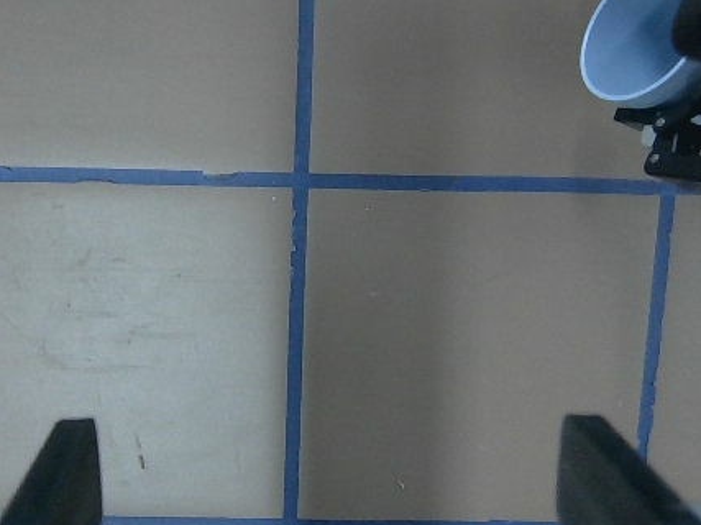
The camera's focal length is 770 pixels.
The cup at 632,68 — how much sideways and how much up or down to line up? I need it in centimeters. A rough figure will do. Format: JSON Use signs: + is right and down.
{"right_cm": 18, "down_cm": -8}
What's the remaining forward stroke to the cup at 632,68? I need it in centimeters. A rough figure will do. Format: JSON
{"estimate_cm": 28}
